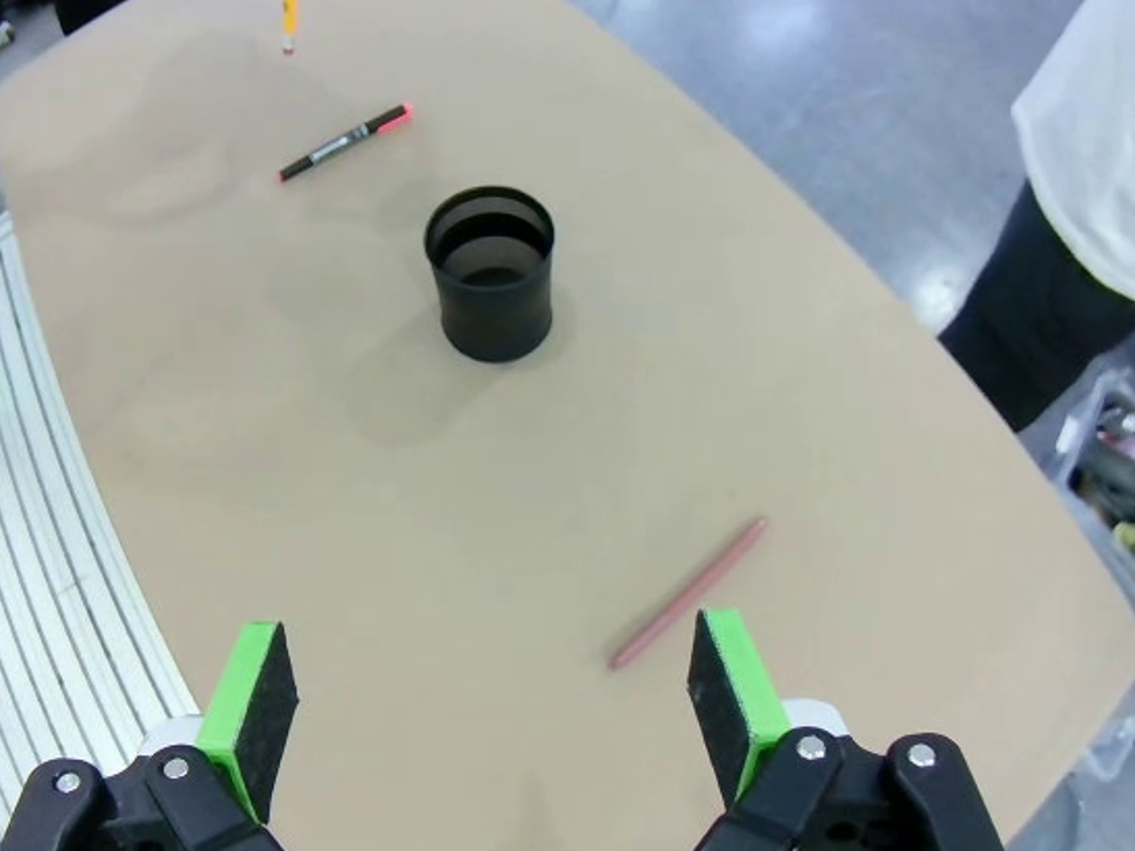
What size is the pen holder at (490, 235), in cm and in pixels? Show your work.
Real size ≈ 12.2 cm
Edge pixels: (489, 187), (489, 362)
Size in the image = 362 - 187 = 175 px
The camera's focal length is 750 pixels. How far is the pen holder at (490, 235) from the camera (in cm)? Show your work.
Distance = focal length · real size / size in the image = 750 · 12.2 / 175 = 52.3 cm
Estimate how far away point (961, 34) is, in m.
2.017
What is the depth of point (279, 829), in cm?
42.2
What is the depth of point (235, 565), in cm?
49.2
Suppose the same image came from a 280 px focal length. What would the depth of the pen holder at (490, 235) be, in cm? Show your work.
Distance = focal length · real size / size in the image = 280 · 12.2 / 175 = 19.5 cm
